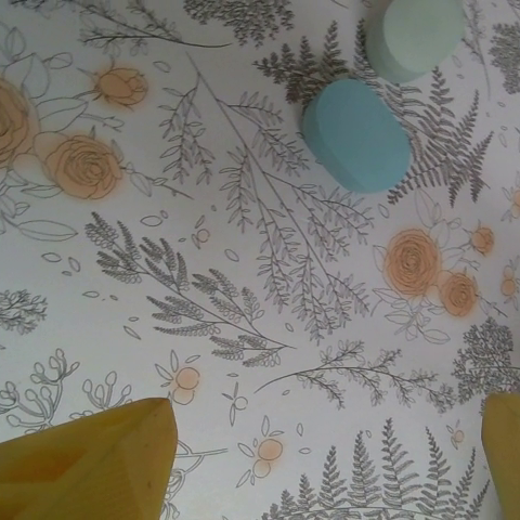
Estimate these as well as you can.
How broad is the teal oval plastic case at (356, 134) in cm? 6
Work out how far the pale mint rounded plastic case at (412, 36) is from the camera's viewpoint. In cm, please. 22
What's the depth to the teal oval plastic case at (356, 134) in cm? 21
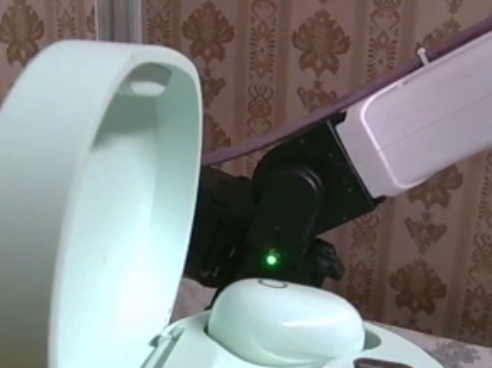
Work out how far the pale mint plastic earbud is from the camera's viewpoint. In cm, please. 8
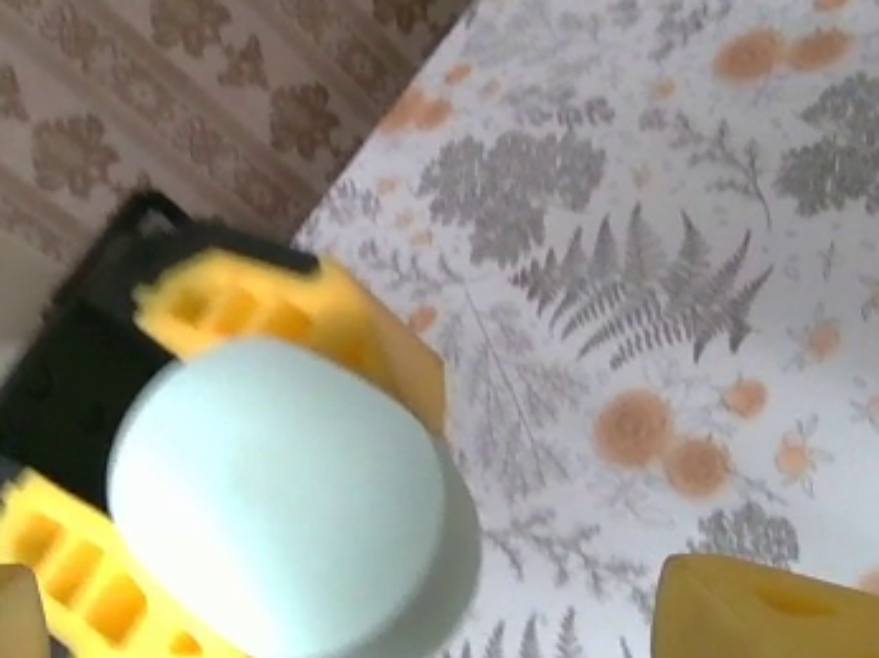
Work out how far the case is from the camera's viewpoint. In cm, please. 14
